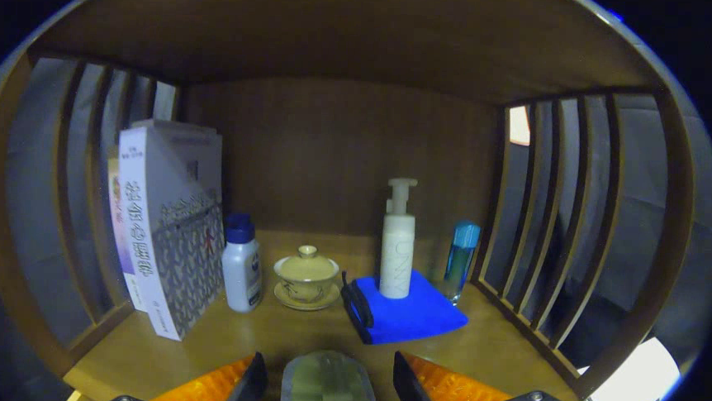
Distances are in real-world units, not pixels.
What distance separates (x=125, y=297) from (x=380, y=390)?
324 mm

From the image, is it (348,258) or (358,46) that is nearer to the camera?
(358,46)

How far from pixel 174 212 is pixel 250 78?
27.5cm

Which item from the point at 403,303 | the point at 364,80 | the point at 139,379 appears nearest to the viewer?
the point at 139,379

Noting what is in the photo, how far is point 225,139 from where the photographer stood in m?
0.38

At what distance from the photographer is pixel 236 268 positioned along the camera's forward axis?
0.889ft

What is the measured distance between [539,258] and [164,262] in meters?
0.43

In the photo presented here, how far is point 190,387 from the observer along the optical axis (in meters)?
0.07

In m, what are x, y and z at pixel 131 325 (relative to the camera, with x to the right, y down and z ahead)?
(-0.268, 0.158, 0.205)

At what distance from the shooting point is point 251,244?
0.29m

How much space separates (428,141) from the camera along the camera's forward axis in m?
0.41

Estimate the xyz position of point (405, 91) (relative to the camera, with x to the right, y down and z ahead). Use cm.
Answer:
(8.2, -20.1, 39.4)

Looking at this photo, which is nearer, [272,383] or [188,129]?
[272,383]

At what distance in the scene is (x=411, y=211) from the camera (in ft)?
1.40

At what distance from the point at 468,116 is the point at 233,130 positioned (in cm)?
37.5

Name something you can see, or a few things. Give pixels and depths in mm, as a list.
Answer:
- shelf (189, 345): 205 mm
- cloth (408, 312): 298 mm
- lidded cup (307, 273): 301 mm
- pump bottle (397, 243): 338 mm
- countertop (503, 349): 241 mm

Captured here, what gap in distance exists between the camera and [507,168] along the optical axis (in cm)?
38.7

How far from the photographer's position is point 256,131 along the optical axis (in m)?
0.38
